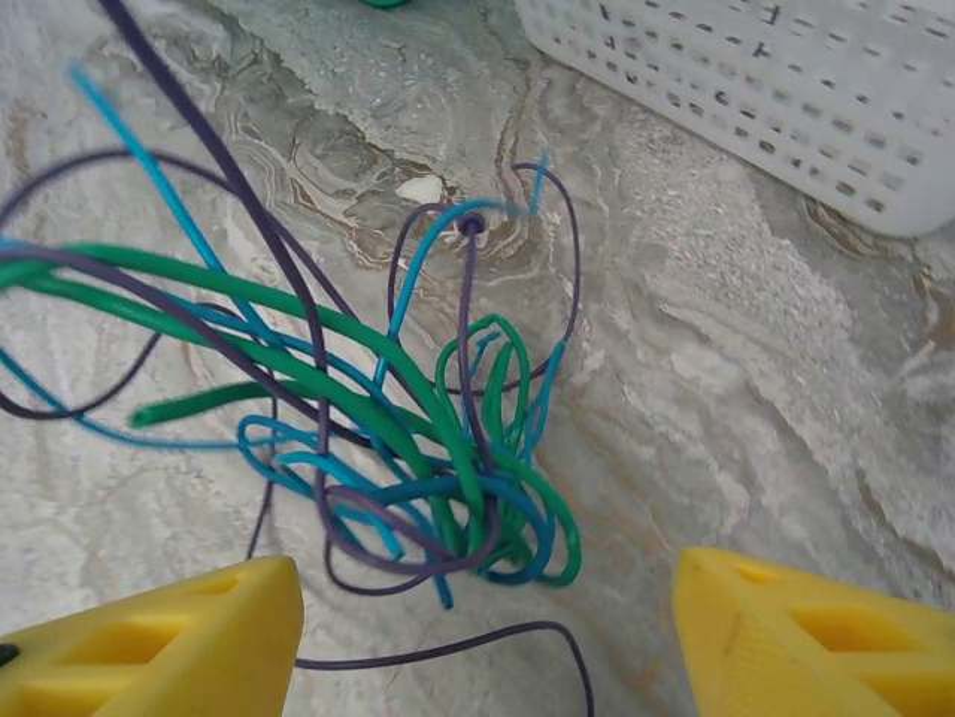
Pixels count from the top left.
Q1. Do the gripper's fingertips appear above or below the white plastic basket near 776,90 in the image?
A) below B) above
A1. A) below

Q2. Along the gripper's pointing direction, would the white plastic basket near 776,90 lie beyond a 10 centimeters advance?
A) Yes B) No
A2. A) Yes

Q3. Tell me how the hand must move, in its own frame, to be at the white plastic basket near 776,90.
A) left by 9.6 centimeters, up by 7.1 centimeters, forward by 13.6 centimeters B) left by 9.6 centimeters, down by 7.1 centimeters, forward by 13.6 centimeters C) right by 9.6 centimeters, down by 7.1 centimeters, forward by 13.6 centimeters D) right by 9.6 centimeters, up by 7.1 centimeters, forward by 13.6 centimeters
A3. D) right by 9.6 centimeters, up by 7.1 centimeters, forward by 13.6 centimeters

